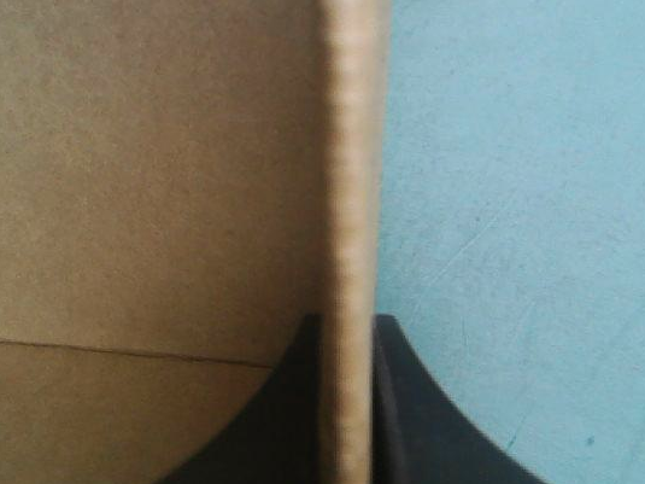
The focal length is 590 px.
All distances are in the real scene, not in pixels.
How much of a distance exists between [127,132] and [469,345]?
0.19 metres

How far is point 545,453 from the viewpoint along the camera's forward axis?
288 millimetres

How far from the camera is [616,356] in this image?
29.2 cm

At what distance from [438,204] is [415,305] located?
0.05m

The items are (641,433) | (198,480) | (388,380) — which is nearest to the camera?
(198,480)

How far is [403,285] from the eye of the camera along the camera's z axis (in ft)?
0.98

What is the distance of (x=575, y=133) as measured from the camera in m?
0.30

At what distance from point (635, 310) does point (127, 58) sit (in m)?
0.26

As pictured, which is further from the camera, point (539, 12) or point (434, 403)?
point (539, 12)

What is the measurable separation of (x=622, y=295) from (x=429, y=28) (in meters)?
0.17

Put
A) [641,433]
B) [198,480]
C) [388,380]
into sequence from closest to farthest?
[198,480]
[388,380]
[641,433]

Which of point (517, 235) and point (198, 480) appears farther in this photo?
point (517, 235)

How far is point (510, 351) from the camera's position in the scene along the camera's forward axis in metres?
0.29

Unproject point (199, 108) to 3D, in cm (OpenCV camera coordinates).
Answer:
(-3.5, -3.8, 16.9)

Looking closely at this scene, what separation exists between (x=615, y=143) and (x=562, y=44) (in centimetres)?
5.9

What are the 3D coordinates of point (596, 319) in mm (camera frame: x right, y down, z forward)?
(134, 38, 293)

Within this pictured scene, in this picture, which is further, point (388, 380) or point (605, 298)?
point (605, 298)

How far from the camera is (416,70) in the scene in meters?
0.31

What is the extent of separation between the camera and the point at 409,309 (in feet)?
0.97

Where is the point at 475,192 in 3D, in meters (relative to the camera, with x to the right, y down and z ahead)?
(0.078, -0.025, 0.301)

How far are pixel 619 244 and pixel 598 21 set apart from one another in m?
0.12

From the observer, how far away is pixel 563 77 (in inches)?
12.03

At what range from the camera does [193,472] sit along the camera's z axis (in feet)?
0.23
